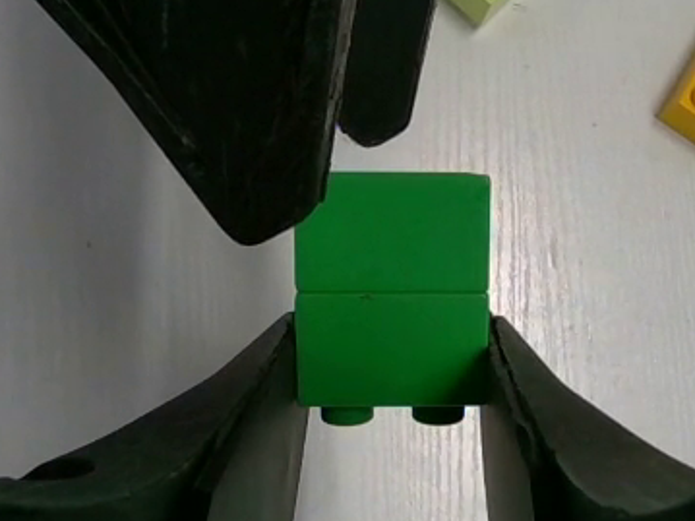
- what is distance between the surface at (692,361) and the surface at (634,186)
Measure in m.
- 0.073m
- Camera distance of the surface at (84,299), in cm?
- 28.0cm
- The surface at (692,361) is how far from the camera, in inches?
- 11.3in
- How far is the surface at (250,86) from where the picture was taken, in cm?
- 9.7cm
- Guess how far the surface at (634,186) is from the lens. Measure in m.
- 0.298m
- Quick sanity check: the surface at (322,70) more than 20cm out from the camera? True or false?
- false
